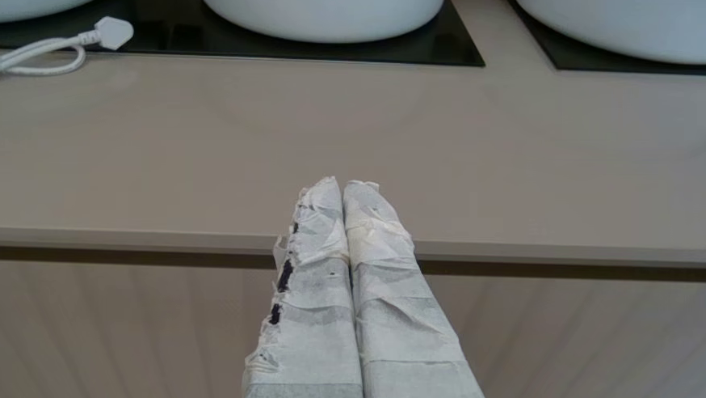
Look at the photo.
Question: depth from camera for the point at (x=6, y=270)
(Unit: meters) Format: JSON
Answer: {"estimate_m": 0.39}

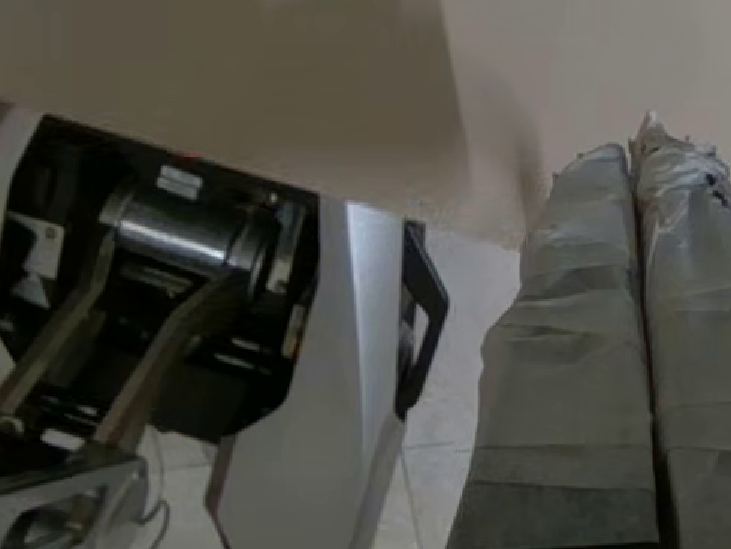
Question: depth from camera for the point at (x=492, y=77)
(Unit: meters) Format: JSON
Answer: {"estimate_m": 0.24}

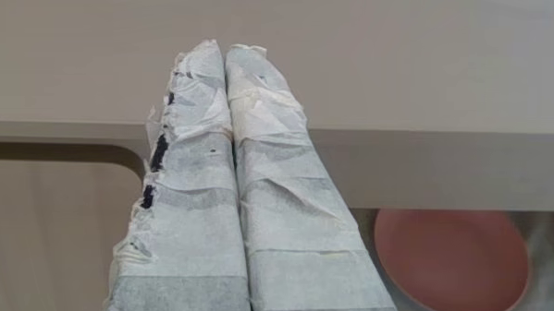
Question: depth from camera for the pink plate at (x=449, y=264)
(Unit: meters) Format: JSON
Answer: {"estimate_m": 0.84}

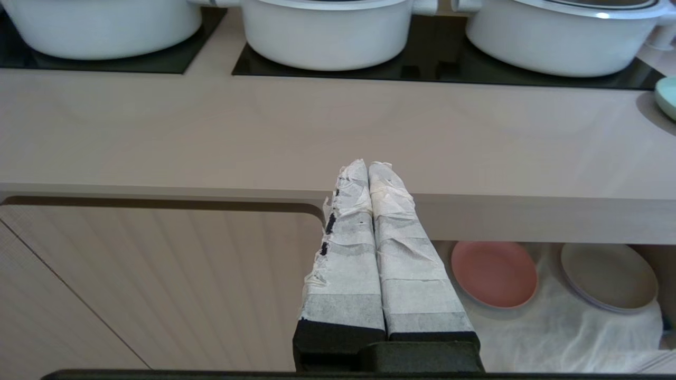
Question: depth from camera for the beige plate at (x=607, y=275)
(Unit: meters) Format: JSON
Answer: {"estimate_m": 0.79}

